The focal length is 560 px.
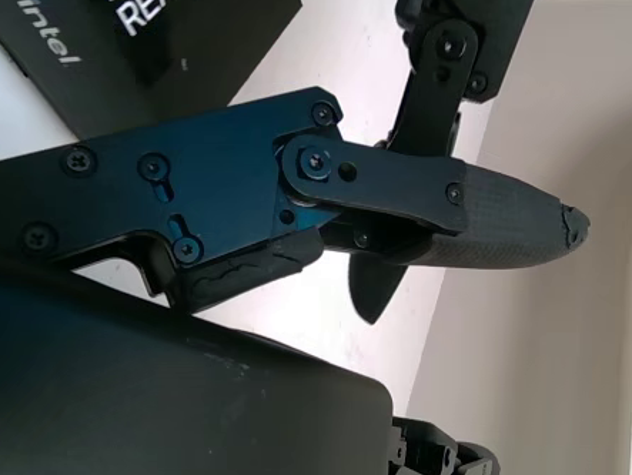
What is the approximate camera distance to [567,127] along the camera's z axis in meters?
0.979

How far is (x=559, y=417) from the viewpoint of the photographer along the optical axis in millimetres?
728

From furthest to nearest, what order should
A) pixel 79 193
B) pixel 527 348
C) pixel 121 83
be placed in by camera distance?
pixel 527 348 → pixel 121 83 → pixel 79 193

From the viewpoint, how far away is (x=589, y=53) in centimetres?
105.5

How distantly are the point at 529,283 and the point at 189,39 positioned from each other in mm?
754

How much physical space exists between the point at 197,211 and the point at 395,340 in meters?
0.561

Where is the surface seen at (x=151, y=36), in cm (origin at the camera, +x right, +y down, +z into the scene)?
(-5.2, -6.3, 18.0)

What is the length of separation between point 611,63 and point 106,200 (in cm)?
116.3

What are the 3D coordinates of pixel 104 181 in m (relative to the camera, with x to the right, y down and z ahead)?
(-0.029, -0.008, 0.078)

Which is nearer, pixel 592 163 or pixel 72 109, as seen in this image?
pixel 72 109

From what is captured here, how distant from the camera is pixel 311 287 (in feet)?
1.319

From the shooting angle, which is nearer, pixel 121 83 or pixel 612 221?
pixel 121 83

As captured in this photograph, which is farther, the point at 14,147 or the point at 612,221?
the point at 612,221

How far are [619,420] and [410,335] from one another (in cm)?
31.0

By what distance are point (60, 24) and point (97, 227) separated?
0.111 metres

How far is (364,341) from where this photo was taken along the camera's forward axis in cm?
52.1

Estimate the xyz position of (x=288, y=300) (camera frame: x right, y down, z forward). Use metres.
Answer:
(-0.018, 0.042, 0.375)

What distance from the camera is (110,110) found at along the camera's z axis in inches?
7.32

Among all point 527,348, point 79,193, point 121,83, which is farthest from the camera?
point 527,348

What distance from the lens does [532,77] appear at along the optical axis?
1063 millimetres

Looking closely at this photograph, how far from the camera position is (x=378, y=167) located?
3.71 inches

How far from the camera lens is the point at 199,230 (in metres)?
0.082
